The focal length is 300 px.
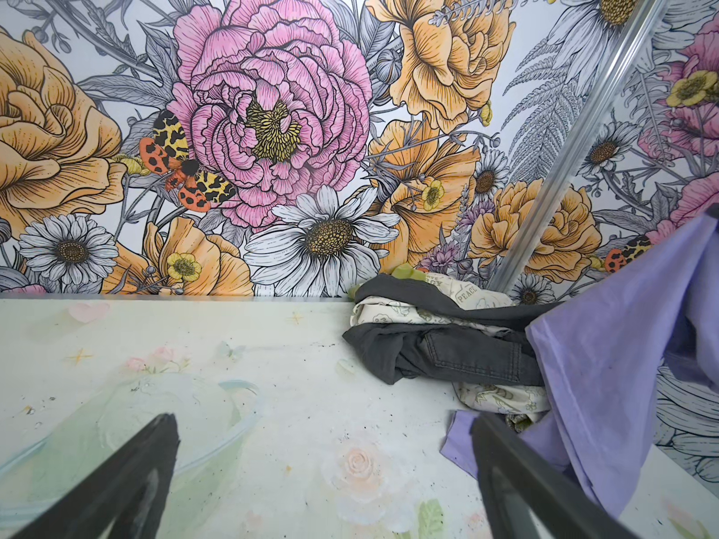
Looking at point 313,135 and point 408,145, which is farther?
point 408,145

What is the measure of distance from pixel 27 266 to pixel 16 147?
178 millimetres

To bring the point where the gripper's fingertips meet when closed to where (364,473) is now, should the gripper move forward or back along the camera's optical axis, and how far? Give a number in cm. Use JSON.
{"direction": "forward", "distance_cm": 28.1}

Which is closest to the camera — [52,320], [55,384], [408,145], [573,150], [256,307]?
[55,384]

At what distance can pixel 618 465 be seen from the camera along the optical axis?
1.222ft

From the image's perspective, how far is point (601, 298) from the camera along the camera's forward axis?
38.5cm

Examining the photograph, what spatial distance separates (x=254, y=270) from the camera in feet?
1.967

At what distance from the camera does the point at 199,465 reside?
317mm

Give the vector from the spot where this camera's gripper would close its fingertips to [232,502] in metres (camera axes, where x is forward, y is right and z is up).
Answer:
(0.206, -0.118, -0.173)

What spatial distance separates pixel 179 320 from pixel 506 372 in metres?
0.514

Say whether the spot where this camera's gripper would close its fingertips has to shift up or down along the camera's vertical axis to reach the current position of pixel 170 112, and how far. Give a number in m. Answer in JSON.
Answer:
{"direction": "up", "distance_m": 0.270}

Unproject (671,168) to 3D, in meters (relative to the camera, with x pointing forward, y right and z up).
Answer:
(0.664, 0.606, 0.186)

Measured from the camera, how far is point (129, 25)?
1.178 ft

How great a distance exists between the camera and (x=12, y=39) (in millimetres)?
316

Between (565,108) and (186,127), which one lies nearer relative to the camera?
(186,127)

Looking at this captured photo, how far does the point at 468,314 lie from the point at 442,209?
27.8 centimetres

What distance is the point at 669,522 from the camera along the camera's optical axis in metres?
0.475

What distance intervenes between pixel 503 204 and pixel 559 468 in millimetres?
560

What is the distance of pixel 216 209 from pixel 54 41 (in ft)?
0.915

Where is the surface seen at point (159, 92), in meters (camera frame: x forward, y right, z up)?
(0.405, -0.293, 0.242)

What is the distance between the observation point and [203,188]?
0.489m

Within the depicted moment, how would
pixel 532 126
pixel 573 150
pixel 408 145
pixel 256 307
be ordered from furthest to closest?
pixel 573 150 → pixel 532 126 → pixel 408 145 → pixel 256 307

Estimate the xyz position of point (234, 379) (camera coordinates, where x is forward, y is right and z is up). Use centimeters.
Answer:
(42.1, -18.1, -14.7)

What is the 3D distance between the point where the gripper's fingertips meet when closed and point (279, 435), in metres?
0.331

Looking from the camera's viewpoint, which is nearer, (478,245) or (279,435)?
(279,435)

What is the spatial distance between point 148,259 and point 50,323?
6.22 inches

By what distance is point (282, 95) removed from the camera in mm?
479
